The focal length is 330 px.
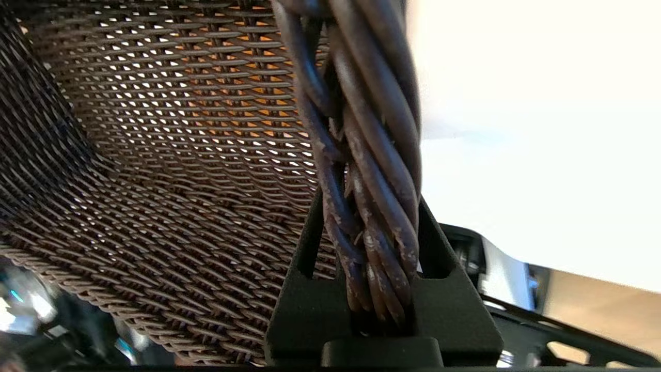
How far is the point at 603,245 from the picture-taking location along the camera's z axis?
0.33m

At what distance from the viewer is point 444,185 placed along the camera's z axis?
1.310ft

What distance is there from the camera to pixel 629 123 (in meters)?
0.30

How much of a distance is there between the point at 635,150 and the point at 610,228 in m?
0.08

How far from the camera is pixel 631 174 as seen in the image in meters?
0.31

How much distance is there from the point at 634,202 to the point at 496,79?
0.567 feet

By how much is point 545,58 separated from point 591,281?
229 millimetres

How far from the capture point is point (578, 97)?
1.035 ft

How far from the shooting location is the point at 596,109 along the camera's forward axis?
31.2 cm

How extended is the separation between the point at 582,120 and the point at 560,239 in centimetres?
12.3

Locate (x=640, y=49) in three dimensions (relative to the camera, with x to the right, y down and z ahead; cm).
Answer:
(26.4, -11.7, 28.3)

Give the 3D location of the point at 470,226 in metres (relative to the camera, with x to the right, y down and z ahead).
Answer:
(0.165, 0.046, 0.394)

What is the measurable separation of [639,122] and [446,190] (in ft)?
0.60

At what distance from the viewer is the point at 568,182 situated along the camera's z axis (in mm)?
335

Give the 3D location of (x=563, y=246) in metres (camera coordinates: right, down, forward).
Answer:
(0.244, 0.062, 0.347)

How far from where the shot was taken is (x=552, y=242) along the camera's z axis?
13.84 inches

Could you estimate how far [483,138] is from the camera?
366 millimetres
